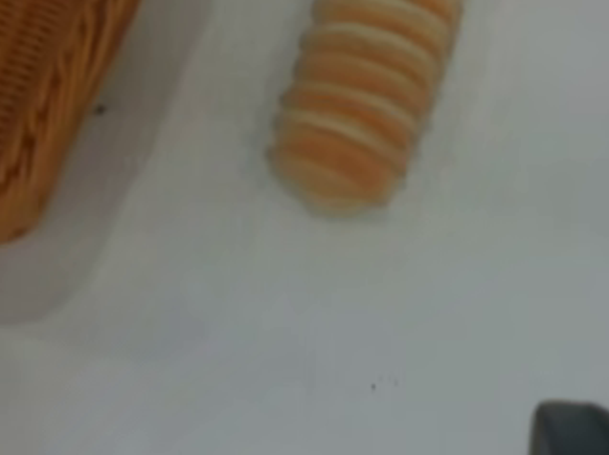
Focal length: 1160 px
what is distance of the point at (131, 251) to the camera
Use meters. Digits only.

0.509

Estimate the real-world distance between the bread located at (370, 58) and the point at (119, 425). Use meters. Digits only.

0.186

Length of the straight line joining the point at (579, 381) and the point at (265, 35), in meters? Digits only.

0.212

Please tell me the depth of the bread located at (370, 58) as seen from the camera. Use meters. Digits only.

0.493

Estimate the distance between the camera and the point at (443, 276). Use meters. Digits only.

0.498

